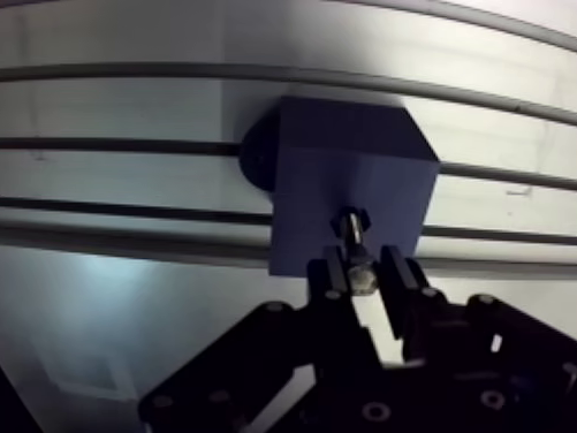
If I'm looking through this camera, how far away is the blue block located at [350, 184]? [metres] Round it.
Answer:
0.20 metres
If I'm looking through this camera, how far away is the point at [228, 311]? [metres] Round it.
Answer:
0.33 metres
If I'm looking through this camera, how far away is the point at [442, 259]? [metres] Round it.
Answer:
0.32 metres
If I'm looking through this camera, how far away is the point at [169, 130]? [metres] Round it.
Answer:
0.26 metres
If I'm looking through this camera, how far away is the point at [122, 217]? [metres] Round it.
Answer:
0.30 metres
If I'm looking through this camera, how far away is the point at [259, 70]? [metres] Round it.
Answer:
0.24 metres
